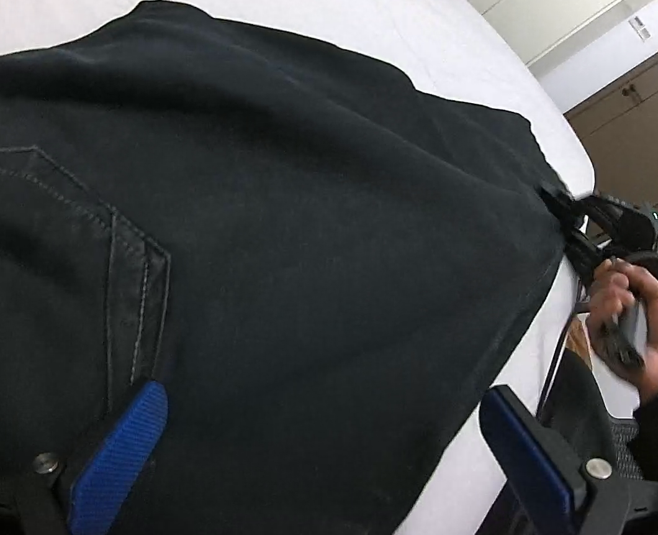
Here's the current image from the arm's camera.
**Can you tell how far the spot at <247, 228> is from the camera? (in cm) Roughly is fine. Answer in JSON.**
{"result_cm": 15}

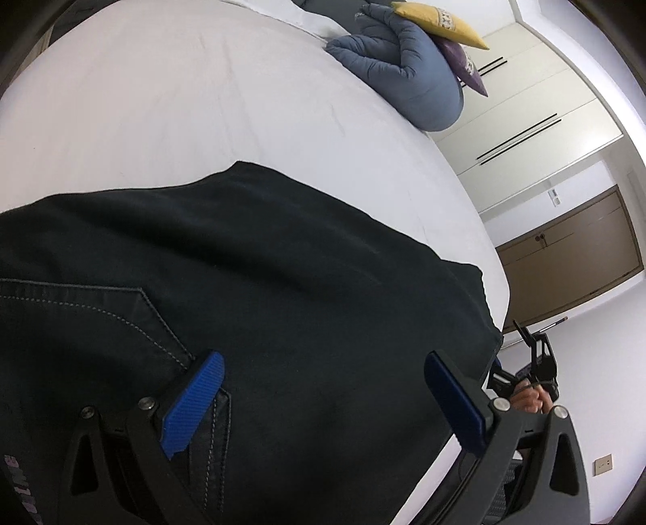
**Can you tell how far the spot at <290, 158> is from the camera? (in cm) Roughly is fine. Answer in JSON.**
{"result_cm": 24}

